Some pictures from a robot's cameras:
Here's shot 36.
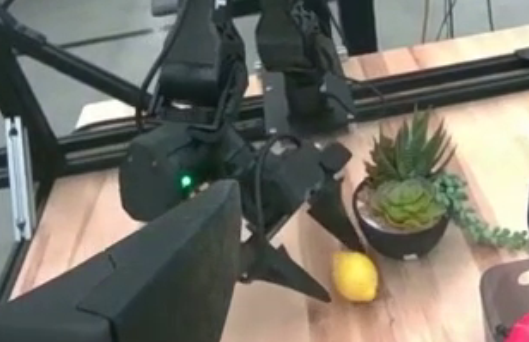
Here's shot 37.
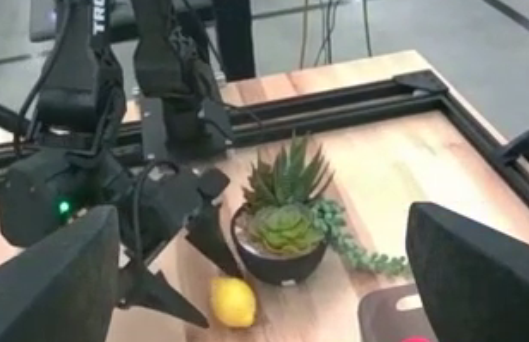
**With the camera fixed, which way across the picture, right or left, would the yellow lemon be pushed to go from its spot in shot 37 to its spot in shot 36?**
right

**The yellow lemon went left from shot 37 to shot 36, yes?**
no

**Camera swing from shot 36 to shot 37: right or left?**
right

